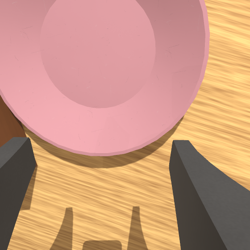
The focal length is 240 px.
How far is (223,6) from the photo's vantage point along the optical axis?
7.15 inches

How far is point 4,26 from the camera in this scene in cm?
19.4

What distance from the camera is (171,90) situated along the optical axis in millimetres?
193

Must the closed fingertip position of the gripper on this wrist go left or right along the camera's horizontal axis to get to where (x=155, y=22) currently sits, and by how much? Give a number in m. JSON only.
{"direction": "right", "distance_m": 0.034}

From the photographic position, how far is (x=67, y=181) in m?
0.255

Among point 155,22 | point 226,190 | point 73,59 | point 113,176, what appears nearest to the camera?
point 226,190

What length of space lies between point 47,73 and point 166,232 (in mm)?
203

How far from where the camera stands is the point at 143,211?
254mm

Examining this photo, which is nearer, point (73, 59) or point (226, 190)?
point (226, 190)

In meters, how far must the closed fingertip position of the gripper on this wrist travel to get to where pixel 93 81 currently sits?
0.118

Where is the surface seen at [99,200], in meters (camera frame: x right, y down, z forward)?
(-0.027, 0.081, 0.257)

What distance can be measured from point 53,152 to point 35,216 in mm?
90

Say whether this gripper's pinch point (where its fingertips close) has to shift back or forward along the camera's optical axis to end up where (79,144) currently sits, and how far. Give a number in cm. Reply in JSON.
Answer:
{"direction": "forward", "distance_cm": 10.8}

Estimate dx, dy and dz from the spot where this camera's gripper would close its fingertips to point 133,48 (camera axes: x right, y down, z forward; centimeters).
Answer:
(1.7, -7.6, 9.1)

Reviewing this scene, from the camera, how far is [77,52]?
20.5cm

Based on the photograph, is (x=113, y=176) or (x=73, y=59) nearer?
(x=73, y=59)

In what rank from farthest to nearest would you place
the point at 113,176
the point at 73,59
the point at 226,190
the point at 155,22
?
the point at 113,176 → the point at 73,59 → the point at 155,22 → the point at 226,190

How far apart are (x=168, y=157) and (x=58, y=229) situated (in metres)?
0.159

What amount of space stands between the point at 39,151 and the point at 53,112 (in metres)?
0.055

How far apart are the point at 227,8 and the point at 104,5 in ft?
0.311

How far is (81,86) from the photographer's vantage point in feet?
0.703

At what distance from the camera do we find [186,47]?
0.179 metres

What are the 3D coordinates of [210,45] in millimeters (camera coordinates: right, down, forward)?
(68, -64, 192)

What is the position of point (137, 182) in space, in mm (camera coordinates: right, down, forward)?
(13, 59, 243)

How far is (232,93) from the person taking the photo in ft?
0.660

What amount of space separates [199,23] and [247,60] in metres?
0.056
